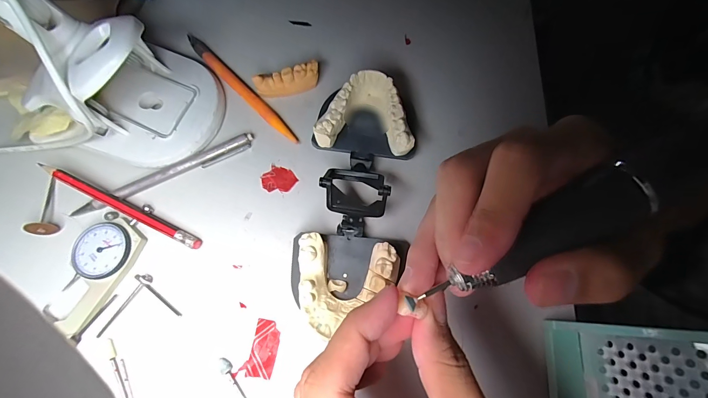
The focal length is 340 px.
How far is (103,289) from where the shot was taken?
8.76 inches

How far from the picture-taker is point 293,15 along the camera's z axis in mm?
292

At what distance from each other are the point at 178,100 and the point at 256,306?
6.51 inches

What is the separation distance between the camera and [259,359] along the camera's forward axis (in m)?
0.208

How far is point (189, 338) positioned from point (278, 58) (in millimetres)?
222

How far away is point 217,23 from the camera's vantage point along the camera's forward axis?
0.291m

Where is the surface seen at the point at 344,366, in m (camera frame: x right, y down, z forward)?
(-0.003, 0.059, 0.117)

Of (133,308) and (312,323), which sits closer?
(312,323)

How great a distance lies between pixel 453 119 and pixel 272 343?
20.3 centimetres

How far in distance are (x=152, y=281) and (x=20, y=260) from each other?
10.3 centimetres

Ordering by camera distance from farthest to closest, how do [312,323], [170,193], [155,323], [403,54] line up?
[403,54]
[170,193]
[155,323]
[312,323]

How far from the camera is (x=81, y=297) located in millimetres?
222

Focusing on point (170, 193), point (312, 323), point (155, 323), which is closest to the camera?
point (312, 323)

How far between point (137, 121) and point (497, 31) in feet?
0.975

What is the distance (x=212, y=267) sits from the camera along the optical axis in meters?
0.229

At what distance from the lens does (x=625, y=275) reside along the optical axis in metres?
0.117

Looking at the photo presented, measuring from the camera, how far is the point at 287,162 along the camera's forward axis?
0.250 meters

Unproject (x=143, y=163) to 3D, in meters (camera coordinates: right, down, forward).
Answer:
(-0.154, -0.026, 0.245)

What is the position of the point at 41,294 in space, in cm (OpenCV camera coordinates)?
(-21.2, 6.5, 22.7)

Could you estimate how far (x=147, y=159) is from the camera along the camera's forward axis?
245mm

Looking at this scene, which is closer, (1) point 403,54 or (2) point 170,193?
(2) point 170,193

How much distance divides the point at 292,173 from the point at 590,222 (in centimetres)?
18.3

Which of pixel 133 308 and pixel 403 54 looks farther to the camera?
pixel 403 54
